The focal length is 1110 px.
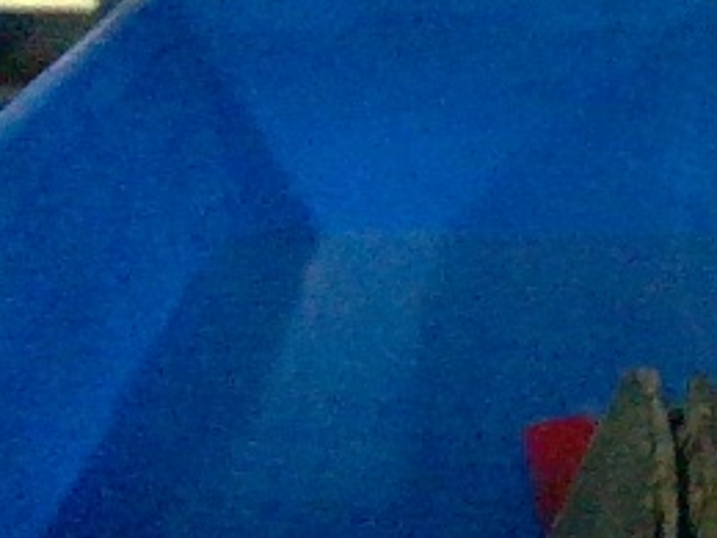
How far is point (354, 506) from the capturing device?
1.626ft

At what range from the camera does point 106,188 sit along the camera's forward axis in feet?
1.751

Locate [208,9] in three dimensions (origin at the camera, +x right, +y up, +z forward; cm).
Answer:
(-8.1, 14.3, 62.3)

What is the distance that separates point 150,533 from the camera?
0.491 metres

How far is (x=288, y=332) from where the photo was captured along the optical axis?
606 millimetres

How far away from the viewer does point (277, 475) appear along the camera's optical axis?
517mm

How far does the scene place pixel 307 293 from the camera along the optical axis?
2.081 feet

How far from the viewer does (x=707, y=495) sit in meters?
0.080

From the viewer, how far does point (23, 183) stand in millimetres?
462

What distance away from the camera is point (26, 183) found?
0.464m
